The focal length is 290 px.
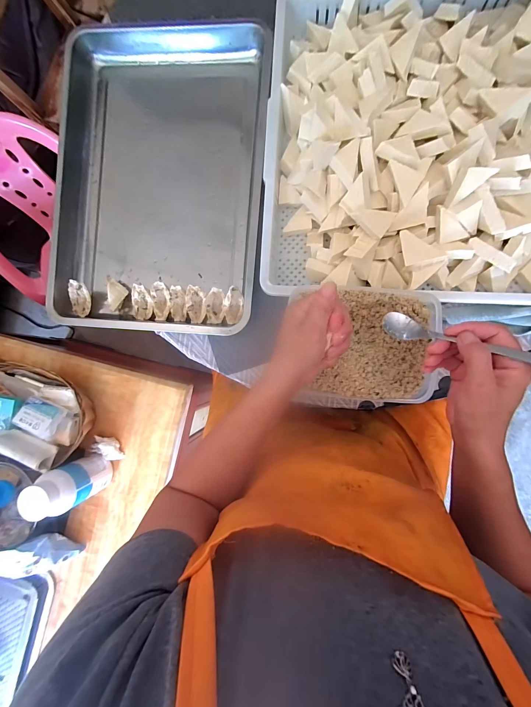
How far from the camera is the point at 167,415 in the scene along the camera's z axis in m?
0.630

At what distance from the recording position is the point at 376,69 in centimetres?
39.7

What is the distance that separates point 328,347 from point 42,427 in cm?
56.0

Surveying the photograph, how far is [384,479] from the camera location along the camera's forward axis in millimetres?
297

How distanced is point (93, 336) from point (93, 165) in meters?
0.952

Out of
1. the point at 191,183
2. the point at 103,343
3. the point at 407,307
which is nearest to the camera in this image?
the point at 407,307

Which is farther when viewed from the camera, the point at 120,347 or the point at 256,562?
the point at 120,347

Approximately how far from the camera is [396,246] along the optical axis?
0.414 metres

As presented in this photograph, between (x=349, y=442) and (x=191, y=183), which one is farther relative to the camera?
(x=191, y=183)

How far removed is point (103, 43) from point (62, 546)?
968mm

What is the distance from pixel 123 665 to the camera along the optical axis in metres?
0.152

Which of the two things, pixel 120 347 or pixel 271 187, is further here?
pixel 120 347

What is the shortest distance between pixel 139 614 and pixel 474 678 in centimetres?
19.4

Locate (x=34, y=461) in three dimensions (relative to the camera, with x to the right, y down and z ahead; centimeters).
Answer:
(-42.7, 20.1, 53.0)

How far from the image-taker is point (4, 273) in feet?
3.086

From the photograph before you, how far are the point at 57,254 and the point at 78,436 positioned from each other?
35.0 centimetres

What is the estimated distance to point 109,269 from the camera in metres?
0.506

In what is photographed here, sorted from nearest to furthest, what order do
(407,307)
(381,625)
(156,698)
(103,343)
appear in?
(156,698), (381,625), (407,307), (103,343)

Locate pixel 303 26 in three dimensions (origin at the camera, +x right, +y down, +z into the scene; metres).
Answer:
(0.063, -0.540, 0.472)

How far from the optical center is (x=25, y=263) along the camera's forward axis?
3.756ft

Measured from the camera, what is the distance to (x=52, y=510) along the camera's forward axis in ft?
1.629

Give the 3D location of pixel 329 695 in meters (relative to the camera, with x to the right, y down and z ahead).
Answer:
(0.034, 0.179, 0.150)

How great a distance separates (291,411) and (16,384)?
58.8cm
